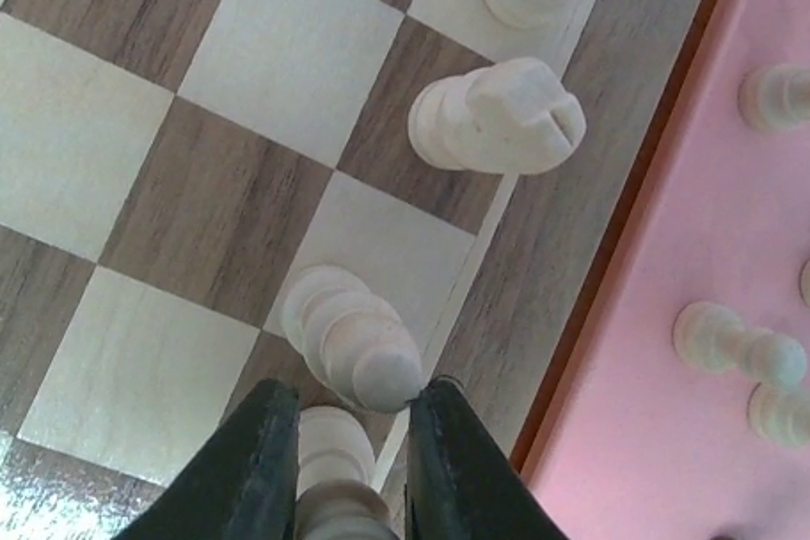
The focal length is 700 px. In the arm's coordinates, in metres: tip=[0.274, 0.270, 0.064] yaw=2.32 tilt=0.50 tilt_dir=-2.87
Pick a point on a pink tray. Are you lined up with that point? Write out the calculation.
Pink tray: pixel (649, 464)
Going straight down, the gripper lands at: (321, 364)
Offset right in the image ≈ 0.085 m
Offset up in the image ≈ -0.037 m
Image right, in the arm's axes = (cos(yaw), sin(yaw)) = (cos(2.32), sin(2.32)) = (-0.681, 0.732)
Image up, in the arm's axes = (-sin(yaw), cos(yaw)) = (-0.732, -0.681)
Move = offset right * image right + offset up * image up = 0.085 * (-0.681, 0.732) + (-0.037) * (-0.732, -0.681) = (-0.031, 0.087) m
Target = tip + move = (0.274, 0.270) + (-0.031, 0.087) = (0.243, 0.357) m
Distance to move = sqrt((-0.031)^2 + 0.087^2) = 0.092 m
Lined up (within 0.02 m)? 0.092 >= 0.02, so no
